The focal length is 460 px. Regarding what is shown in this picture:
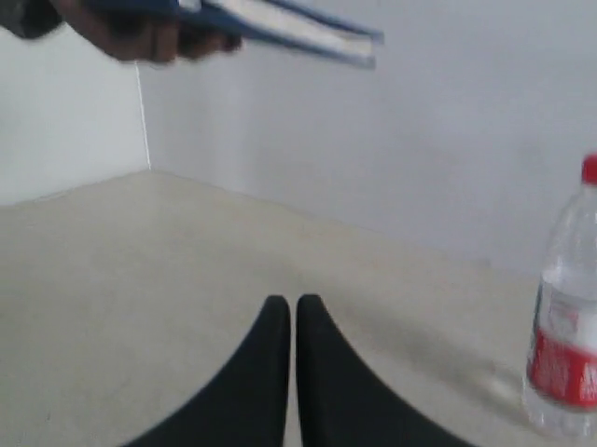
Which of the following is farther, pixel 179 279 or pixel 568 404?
pixel 179 279

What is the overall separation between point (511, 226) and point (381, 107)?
0.262 m

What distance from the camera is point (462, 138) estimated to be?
663mm

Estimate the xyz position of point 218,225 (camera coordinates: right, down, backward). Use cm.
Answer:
(-14.6, 3.9, -85.5)

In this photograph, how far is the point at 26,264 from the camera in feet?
2.329

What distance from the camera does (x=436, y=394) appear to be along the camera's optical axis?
46.0 centimetres

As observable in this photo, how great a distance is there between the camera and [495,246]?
0.675 m

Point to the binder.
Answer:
[280,26]

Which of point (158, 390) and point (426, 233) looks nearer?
point (158, 390)

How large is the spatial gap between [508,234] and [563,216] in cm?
27.5

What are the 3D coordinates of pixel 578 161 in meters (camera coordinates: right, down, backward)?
(0.352, -0.054, -0.581)

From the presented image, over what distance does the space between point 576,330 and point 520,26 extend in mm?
385

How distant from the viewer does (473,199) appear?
26.67 inches

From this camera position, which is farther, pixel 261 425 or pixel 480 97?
pixel 480 97

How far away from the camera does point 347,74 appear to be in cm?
75.0

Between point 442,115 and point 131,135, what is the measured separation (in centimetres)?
75.0

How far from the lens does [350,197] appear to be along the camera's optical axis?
0.817 meters

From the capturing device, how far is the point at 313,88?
800 mm
